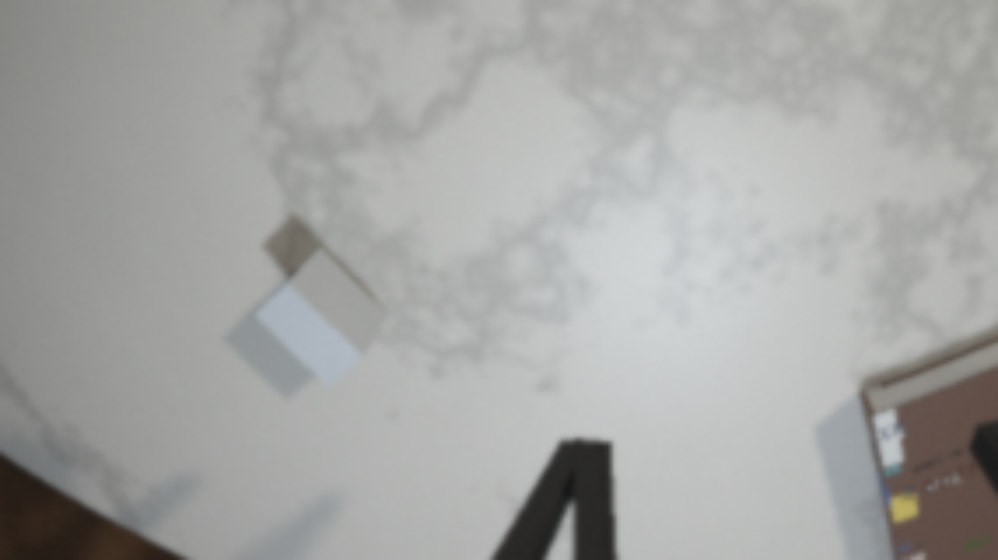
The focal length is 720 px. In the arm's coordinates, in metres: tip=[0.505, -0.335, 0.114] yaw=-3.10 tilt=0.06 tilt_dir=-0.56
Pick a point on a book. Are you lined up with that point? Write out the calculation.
Book: pixel (947, 498)
Going straight down, the gripper lands at: (697, 149)
Error right in the picture ≈ 0.118 m
Error up in the picture ≈ -0.137 m
Picture right, in the arm's axes = (cos(yaw), sin(yaw)) = (cos(-3.10), sin(-3.10)) = (-0.999, -0.042)
Picture up, in the arm's axes = (-sin(yaw), cos(yaw)) = (0.042, -0.999)
Move = error right · picture right + error up · picture up = 0.118 · (-0.999, -0.042) + (-0.137) · (0.042, -0.999) = (-0.124, 0.132) m
Target = tip + move = (0.505, -0.335) + (-0.124, 0.132) = (0.381, -0.203) m
Length of the move = √((-0.124)² + 0.132²) = 0.181 m
Lined up (within 0.02 m)? 0.181 ≥ 0.02, so no
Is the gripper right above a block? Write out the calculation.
Block: pixel (323, 316)
Going straight down, the gripper lands at: (697, 149)
Error right in the picture ≈ -0.118 m
Error up in the picture ≈ -0.053 m
Picture right, in the arm's axes = (cos(yaw), sin(yaw)) = (cos(-3.10), sin(-3.10)) = (-0.999, -0.042)
Picture up, in the arm's axes = (-sin(yaw), cos(yaw)) = (0.042, -0.999)
Move = error right · picture right + error up · picture up = -0.118 · (-0.999, -0.042) + (-0.053) · (0.042, -0.999) = (0.116, 0.058) m
Target = tip + move = (0.505, -0.335) + (0.116, 0.058) = (0.621, -0.277) m
Length of the move = √(0.116² + 0.058²) = 0.130 m
Lined up (within 0.02 m)? 0.130 ≥ 0.02, so no
